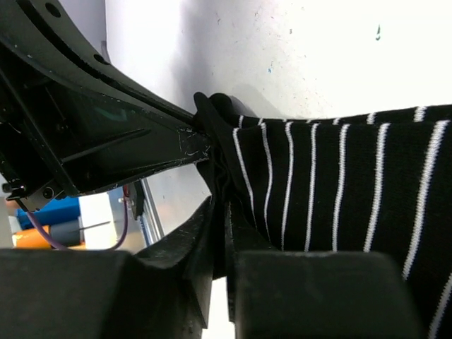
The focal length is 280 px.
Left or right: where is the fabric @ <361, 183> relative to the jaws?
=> Right.
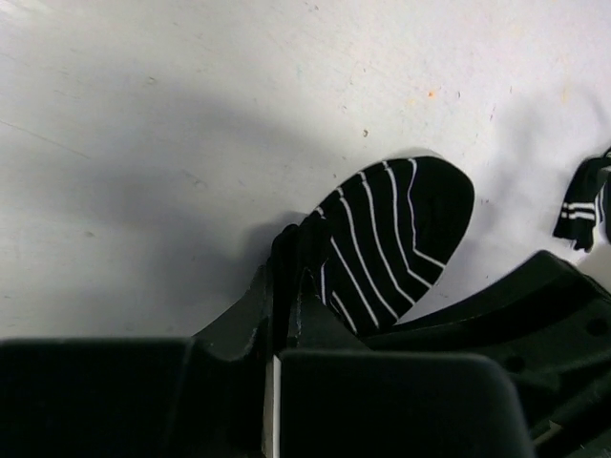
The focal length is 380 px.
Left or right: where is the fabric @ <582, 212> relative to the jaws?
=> Right.
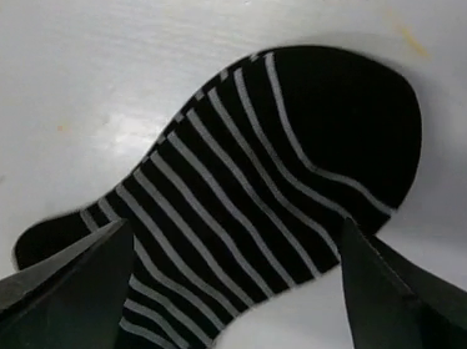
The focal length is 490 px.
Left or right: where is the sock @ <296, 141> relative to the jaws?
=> Right.
